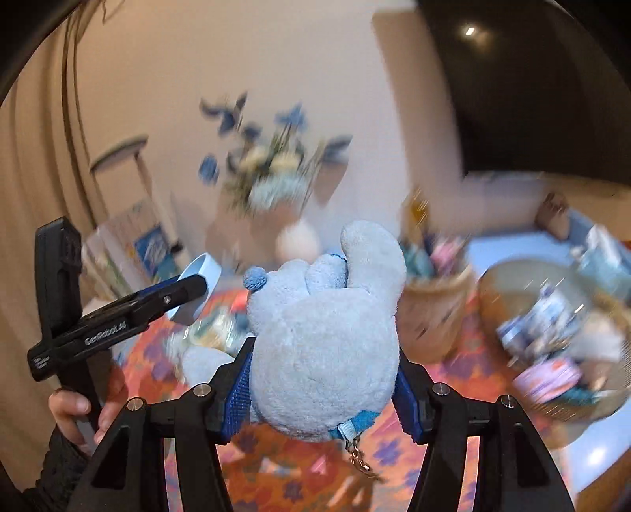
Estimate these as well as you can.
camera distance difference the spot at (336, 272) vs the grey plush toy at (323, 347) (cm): 4.4
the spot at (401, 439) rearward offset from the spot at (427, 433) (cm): 13.6
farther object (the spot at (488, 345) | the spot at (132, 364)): spot at (132, 364)
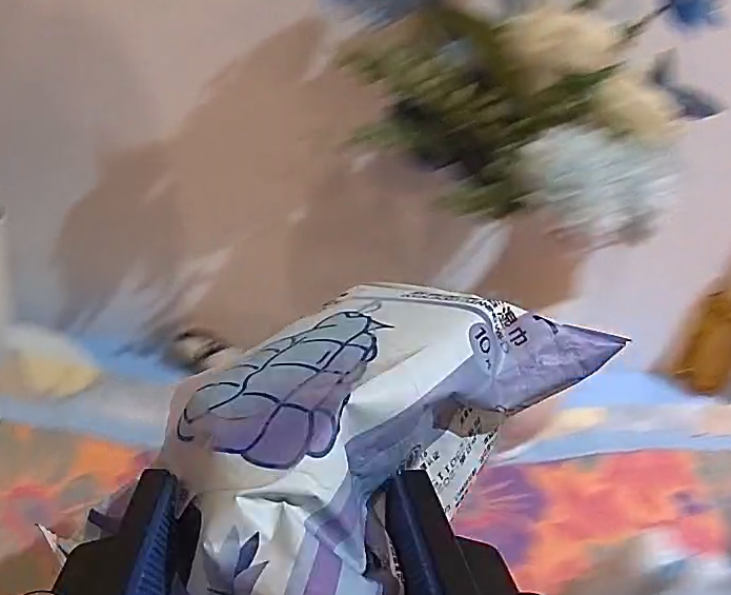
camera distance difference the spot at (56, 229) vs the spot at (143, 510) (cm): 31.3
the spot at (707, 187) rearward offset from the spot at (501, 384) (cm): 35.7
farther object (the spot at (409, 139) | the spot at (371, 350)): spot at (409, 139)
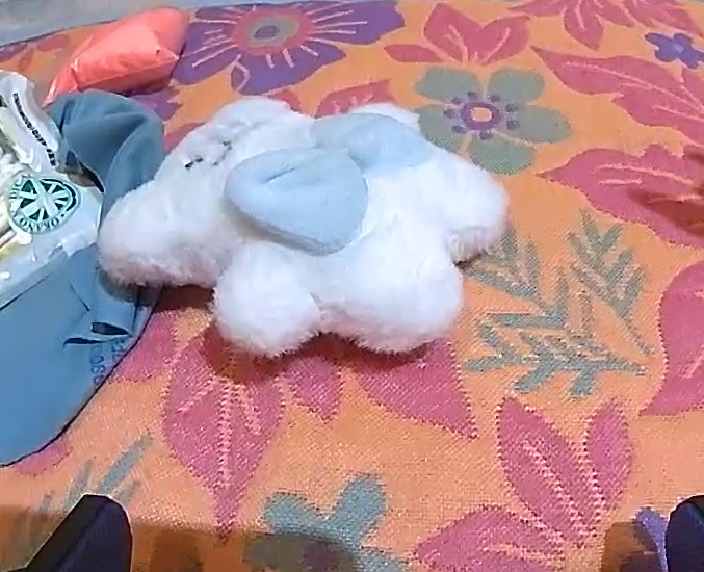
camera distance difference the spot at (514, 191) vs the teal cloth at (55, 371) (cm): 3.1
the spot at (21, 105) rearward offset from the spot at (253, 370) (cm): 4.8
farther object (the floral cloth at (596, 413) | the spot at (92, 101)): spot at (92, 101)
